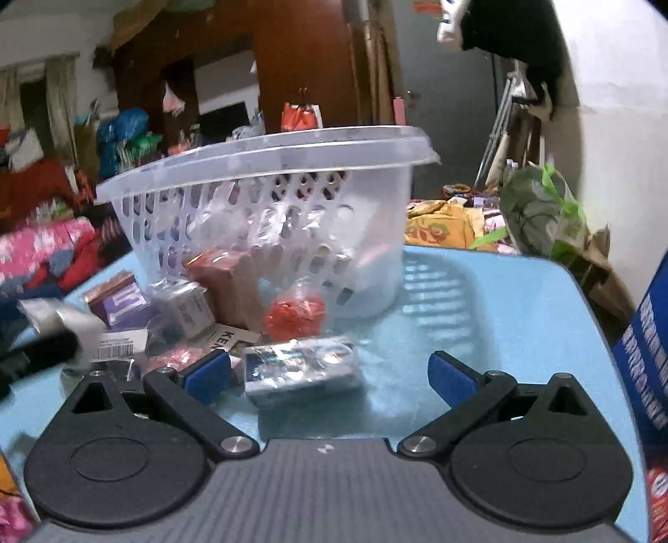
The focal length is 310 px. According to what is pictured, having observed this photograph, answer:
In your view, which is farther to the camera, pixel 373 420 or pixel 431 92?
pixel 431 92

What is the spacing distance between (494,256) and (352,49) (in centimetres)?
224.6

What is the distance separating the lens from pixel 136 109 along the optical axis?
2.350 m

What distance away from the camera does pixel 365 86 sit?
6.848 feet

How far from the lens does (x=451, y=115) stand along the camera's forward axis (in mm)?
2114

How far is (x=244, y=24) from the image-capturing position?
5.996 feet

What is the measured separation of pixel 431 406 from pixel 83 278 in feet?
3.699

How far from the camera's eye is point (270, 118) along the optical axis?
7.350 ft

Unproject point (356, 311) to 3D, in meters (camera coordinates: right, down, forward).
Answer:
(0.019, 0.024, 0.232)

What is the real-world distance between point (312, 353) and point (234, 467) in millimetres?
114

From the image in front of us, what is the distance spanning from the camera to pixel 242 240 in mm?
212

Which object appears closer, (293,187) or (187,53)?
(293,187)

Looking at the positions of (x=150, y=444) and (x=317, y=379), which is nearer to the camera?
(x=150, y=444)

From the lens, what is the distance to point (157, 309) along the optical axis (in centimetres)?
20.4

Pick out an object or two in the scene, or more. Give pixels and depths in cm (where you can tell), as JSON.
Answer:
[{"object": "purple box", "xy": [119, 305], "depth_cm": 20.8}, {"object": "light blue table", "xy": [501, 301], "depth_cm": 23.3}, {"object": "green plastic bag", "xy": [539, 213], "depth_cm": 74.3}, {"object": "blue bag", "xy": [647, 343]}, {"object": "shiny foil packet", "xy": [301, 370], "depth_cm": 15.6}, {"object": "clear plastic basket", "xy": [267, 196]}]

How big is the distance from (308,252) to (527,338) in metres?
0.169

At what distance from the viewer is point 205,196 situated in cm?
19.5

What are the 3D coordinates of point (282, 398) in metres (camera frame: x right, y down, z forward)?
(-0.026, 0.062, 0.154)
